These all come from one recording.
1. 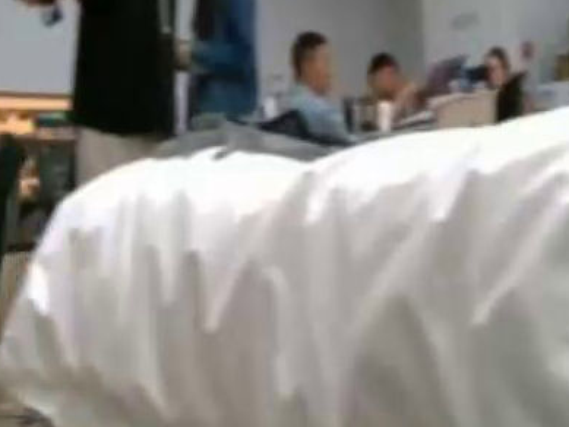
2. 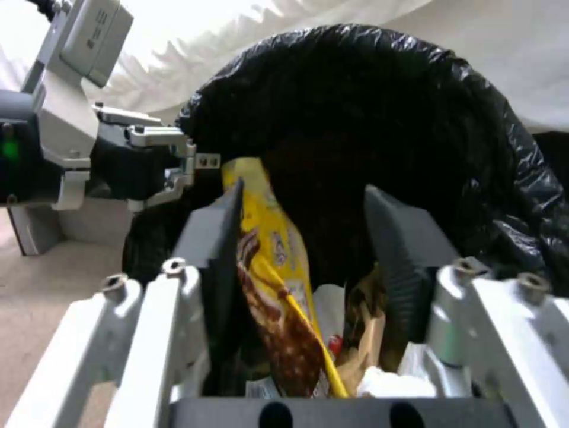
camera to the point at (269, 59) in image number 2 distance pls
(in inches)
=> 8.4in
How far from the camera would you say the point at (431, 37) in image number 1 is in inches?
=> 202.4in
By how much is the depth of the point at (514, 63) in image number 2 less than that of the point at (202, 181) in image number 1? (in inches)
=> 8.9in
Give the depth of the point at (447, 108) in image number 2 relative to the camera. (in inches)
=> 7.1in
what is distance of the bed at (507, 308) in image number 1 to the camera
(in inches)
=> 14.4in
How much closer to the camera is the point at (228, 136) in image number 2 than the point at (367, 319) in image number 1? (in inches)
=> 7.8in
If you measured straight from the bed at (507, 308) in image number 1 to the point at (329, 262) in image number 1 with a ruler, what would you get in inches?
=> 5.6in
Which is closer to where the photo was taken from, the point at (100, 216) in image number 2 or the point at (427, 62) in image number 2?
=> the point at (427, 62) in image number 2
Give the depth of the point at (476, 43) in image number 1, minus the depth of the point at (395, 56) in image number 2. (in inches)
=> 185.3in
